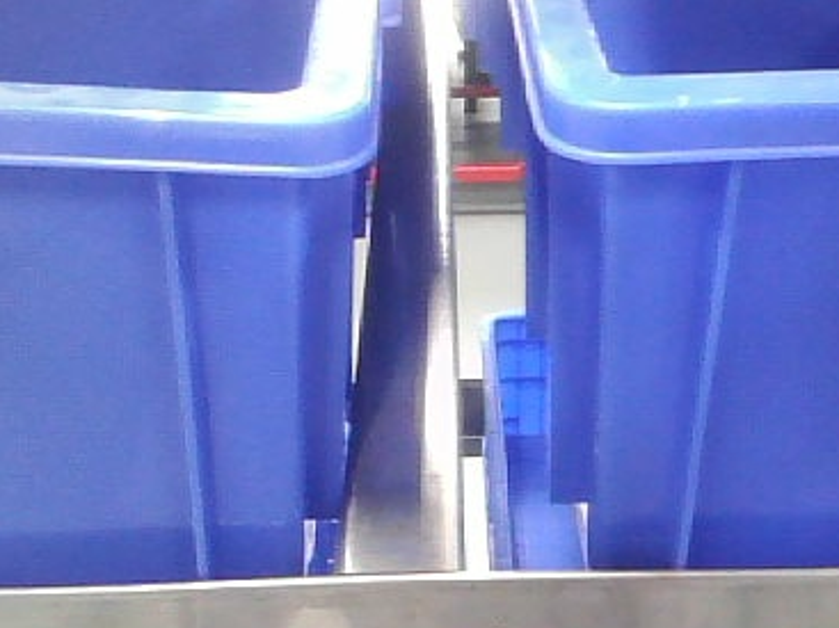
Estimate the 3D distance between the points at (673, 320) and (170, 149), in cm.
13.5
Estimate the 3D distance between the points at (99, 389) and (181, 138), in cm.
8.7
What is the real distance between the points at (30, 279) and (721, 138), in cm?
17.6
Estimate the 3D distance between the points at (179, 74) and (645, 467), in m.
0.38
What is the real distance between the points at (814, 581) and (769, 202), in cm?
12.2
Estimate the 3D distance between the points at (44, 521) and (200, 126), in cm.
14.5
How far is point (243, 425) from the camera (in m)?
0.32
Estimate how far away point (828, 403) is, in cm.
31.7
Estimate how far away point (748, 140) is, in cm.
25.4
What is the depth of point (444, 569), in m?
0.34
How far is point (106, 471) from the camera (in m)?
0.32
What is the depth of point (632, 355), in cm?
30.4
